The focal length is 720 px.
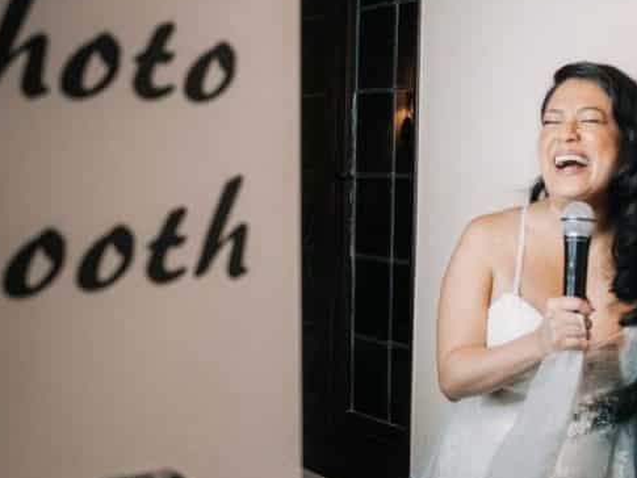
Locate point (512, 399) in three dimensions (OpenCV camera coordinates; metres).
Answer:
(0.57, 0.47, 2.02)

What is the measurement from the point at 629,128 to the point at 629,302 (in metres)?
0.51

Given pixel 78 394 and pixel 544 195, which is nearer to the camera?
pixel 78 394

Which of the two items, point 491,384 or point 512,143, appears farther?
point 512,143

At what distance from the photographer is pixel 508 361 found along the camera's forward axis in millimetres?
1805

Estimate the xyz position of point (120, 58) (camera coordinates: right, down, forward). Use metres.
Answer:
(-0.19, -0.17, 0.78)

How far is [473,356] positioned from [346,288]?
1742mm

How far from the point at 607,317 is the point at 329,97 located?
2021 millimetres

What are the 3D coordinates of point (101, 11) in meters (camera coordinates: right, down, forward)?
(-0.20, -0.22, 0.77)

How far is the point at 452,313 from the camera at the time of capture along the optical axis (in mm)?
2069

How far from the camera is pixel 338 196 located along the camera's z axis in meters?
3.62

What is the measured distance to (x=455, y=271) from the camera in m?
2.11

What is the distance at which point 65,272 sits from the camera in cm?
75

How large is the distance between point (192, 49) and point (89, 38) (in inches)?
3.9

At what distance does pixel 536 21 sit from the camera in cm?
257

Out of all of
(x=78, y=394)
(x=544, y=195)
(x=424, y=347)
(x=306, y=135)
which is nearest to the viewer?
(x=78, y=394)

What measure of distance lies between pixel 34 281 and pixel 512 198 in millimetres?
2167

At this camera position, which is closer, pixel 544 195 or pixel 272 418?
pixel 272 418

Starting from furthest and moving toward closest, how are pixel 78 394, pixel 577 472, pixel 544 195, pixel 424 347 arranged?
pixel 424 347
pixel 544 195
pixel 577 472
pixel 78 394

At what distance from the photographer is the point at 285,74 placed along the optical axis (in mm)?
857

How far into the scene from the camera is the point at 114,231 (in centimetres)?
77

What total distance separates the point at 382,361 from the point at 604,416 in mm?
1716

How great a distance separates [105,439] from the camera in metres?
0.76
